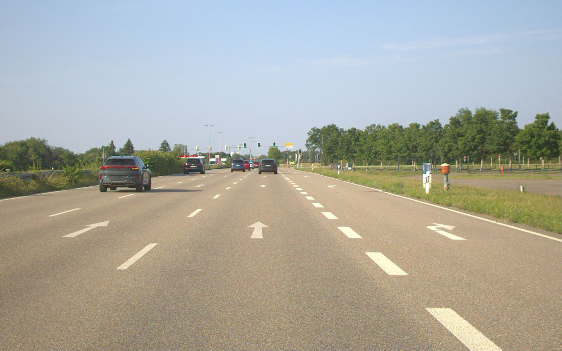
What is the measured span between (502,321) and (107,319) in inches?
146

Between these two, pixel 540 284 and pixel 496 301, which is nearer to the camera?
pixel 496 301

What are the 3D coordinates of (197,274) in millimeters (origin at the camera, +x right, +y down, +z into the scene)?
(-1049, 1316, 12904)

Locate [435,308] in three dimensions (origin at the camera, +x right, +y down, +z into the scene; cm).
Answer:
(159, 138, 1020)

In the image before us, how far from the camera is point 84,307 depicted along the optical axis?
33.2 feet

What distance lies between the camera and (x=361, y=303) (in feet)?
34.6

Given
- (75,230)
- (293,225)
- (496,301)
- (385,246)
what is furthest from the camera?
(293,225)

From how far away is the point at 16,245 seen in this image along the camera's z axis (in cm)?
1670

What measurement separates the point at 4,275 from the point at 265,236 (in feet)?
23.2

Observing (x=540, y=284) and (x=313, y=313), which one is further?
(x=540, y=284)

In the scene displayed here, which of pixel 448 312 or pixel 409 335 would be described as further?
pixel 448 312

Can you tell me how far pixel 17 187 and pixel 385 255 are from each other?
25.9 metres

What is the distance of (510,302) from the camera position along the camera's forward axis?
34.7 feet

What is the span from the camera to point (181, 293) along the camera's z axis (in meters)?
11.2

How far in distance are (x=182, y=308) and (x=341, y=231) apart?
1037 centimetres

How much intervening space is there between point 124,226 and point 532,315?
12.9 meters

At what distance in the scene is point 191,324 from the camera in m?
9.20

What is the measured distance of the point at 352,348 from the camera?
26.5 ft

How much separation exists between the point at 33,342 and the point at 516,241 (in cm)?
1214

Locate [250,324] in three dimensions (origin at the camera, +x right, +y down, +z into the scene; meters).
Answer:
(-0.26, 1.39, 9.21)

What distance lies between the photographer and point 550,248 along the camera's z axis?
16887 millimetres

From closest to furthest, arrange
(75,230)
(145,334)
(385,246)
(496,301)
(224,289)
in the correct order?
(145,334)
(496,301)
(224,289)
(385,246)
(75,230)

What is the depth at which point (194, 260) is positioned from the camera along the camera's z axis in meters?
14.7
